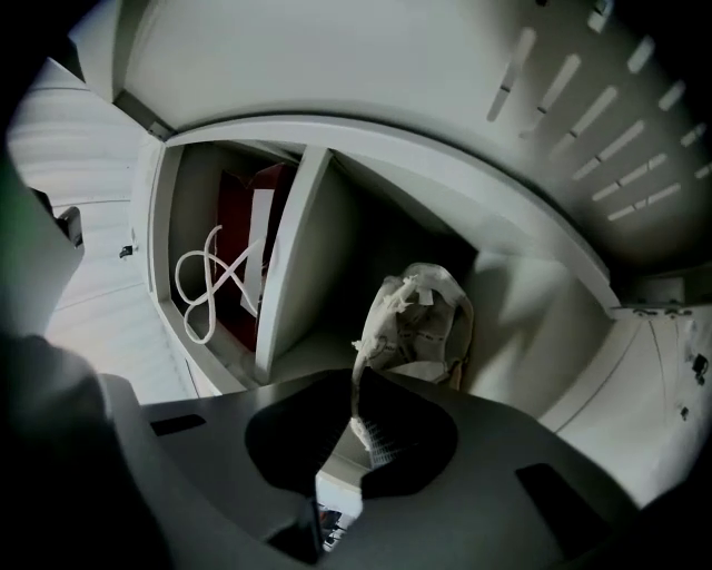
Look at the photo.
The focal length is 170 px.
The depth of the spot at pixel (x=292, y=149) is 5.0 in.
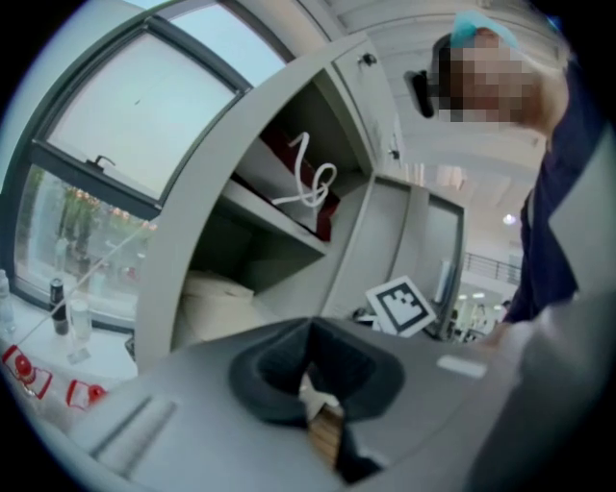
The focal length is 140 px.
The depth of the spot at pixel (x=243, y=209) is 7.1 in.
